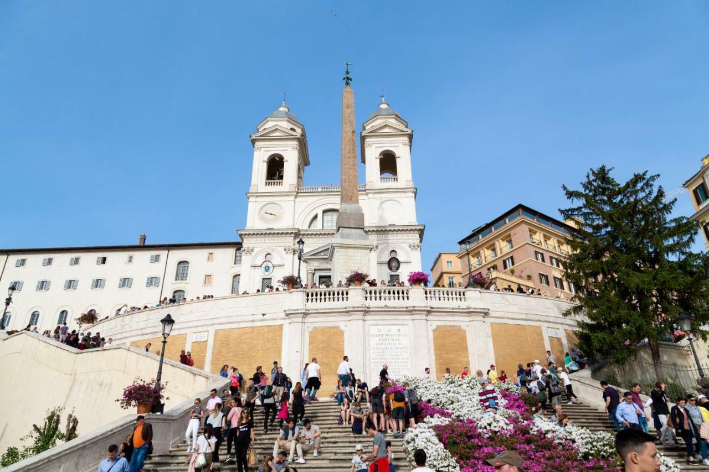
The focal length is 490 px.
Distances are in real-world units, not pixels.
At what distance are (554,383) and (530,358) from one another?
7.90 metres

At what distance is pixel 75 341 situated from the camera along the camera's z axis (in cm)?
2417

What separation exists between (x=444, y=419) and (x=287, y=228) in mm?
31533

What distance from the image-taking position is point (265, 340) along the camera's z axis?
21719 mm

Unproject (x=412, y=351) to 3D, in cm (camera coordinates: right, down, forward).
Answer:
(247, 487, 2081)

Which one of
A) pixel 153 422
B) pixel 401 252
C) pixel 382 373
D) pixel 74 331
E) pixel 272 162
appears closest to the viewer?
pixel 153 422

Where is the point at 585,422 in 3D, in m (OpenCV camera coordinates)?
(6.61, 5.33, 14.08)

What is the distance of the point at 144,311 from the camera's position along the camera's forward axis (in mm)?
25875

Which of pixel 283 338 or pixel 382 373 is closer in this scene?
pixel 382 373

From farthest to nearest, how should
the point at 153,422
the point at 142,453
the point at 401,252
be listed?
the point at 401,252
the point at 153,422
the point at 142,453

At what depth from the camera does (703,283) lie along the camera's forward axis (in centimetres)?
1934

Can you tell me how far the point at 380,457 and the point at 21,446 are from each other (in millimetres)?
19957

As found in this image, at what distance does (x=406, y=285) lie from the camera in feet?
73.5

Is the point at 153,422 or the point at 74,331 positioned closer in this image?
the point at 153,422

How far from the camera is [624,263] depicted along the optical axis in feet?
65.8

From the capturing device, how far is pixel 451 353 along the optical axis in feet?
69.7

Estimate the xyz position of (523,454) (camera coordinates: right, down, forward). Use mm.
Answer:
(3511, 4555, 10258)

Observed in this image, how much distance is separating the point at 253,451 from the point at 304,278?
2856cm

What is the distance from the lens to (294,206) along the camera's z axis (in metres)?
44.0

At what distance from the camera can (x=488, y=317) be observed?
73.6ft

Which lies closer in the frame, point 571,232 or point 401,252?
point 571,232

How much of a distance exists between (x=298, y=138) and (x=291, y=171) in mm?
3691

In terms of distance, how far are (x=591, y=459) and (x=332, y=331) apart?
12.8 metres
